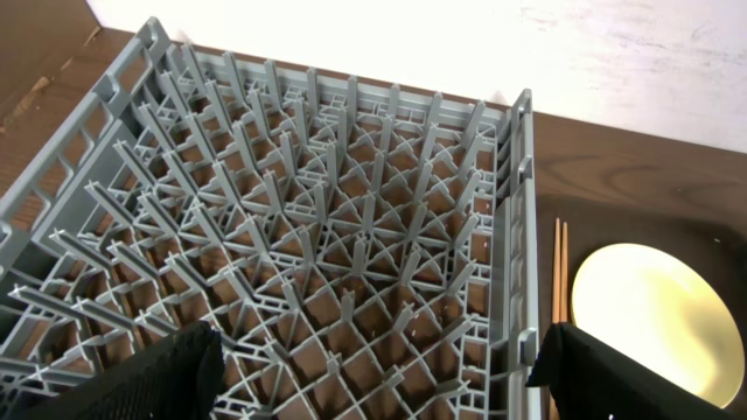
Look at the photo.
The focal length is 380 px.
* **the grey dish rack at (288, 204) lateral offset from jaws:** 10.5 cm to the left
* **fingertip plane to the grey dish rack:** 34.3 cm
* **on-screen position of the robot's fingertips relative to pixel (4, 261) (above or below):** below
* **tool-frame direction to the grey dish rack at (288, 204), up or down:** down
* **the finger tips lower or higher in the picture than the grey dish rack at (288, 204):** lower
